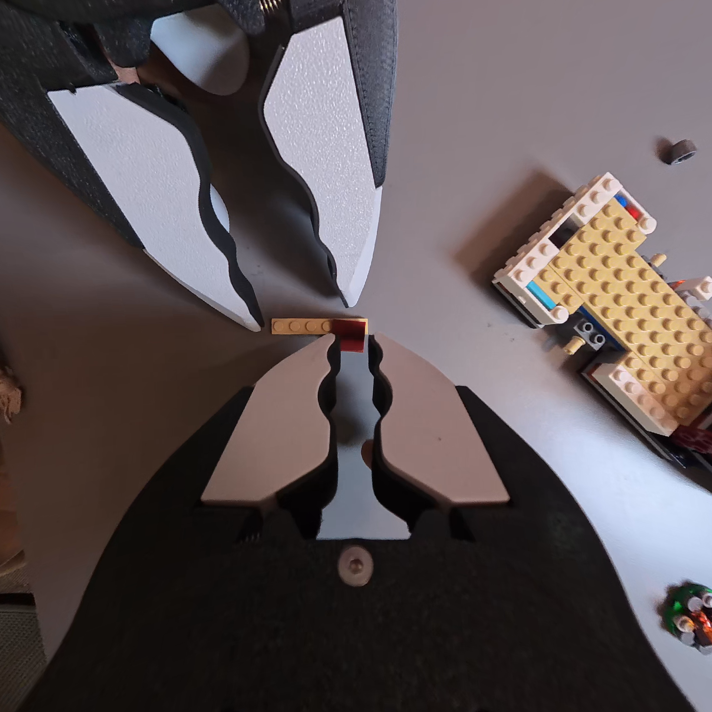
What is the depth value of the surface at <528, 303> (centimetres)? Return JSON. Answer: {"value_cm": 13.9}
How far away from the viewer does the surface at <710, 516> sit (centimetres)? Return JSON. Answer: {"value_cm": 16.0}
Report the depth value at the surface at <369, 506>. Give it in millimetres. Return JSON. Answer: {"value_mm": 157}
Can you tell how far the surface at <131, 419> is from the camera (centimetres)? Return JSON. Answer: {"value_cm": 15.3}
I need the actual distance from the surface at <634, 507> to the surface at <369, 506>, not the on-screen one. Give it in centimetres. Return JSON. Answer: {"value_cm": 14.1}
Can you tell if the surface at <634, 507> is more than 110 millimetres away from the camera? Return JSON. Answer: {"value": true}
